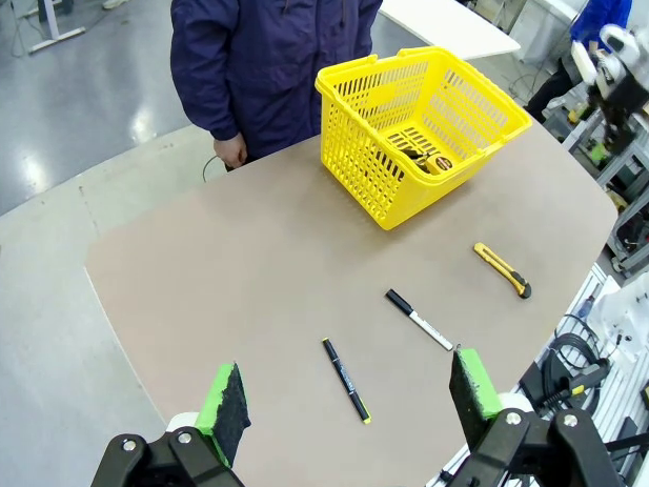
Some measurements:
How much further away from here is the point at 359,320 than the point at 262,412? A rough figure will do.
About 4 inches
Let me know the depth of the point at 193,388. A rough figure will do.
About 18 inches
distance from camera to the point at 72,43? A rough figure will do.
About 85 inches
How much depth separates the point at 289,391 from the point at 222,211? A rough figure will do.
About 5 inches
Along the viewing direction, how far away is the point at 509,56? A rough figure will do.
About 119 inches
